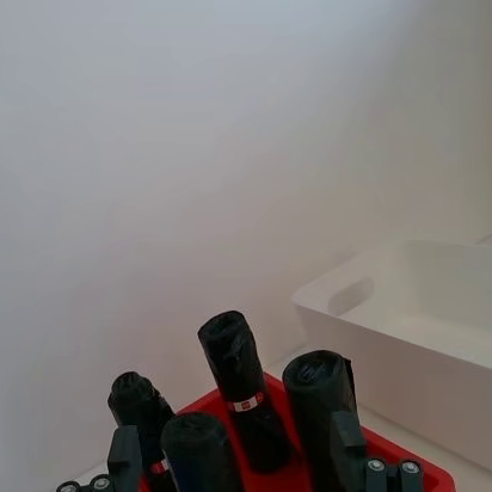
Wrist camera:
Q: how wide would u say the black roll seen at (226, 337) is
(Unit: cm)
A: roughly 4 cm
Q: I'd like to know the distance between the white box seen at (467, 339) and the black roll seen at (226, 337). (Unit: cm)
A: roughly 33 cm
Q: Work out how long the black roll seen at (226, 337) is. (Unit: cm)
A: roughly 16 cm
